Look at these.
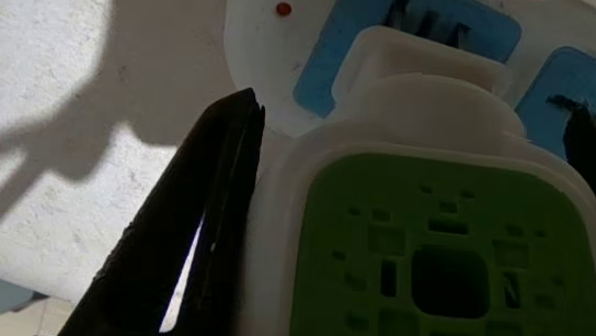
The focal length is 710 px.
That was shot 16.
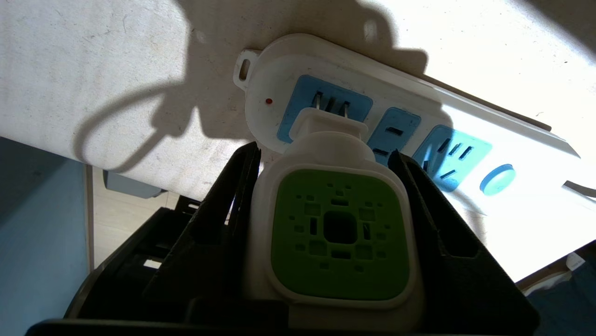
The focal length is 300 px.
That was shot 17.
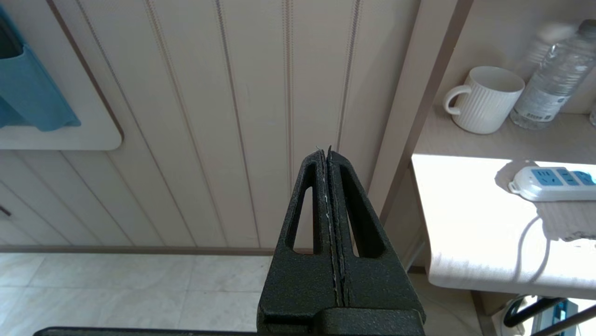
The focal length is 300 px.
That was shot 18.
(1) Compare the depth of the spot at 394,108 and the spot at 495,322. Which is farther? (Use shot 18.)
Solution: The spot at 495,322.
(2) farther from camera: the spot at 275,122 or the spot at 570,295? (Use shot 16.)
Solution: The spot at 275,122.
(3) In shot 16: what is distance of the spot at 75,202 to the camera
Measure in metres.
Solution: Roughly 0.207 metres.
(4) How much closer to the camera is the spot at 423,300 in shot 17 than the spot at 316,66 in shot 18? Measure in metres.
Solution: 0.515 metres.
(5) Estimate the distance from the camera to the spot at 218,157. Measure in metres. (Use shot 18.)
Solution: Roughly 0.769 metres.
